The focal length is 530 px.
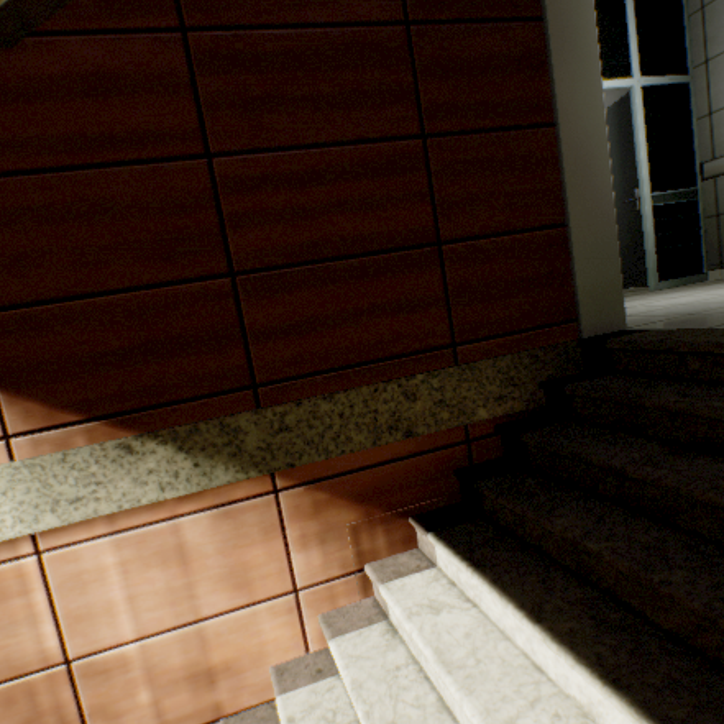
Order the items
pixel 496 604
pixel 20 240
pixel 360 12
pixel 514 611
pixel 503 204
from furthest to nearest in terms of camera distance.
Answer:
pixel 503 204, pixel 360 12, pixel 20 240, pixel 496 604, pixel 514 611

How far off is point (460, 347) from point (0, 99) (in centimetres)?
219

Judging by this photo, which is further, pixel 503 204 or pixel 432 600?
pixel 503 204

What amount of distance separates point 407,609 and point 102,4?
2712mm

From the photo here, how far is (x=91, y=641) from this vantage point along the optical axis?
2199mm

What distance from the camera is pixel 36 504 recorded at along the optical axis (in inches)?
82.2

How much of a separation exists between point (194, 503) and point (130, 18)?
6.61ft

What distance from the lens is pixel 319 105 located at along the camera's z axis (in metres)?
2.38

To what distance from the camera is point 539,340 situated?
110 inches

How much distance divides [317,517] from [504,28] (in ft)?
8.31

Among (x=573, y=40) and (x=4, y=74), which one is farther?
(x=573, y=40)

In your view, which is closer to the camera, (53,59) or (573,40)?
(53,59)

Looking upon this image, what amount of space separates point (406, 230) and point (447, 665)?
72.0 inches

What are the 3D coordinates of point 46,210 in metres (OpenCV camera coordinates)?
(-1.25, -0.59, 2.08)

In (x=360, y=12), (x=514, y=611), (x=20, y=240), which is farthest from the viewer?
(x=360, y=12)

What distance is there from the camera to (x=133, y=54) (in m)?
2.14

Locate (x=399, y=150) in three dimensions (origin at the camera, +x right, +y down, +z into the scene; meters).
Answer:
(0.18, -0.99, 2.50)

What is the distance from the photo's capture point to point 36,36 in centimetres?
204

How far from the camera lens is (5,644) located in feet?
6.90

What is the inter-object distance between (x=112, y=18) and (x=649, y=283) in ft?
17.0

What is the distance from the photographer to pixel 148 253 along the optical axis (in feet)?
7.21

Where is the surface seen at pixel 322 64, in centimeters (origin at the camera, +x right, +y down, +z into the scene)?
(-18, -131, 237)

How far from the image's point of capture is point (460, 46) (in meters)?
2.56
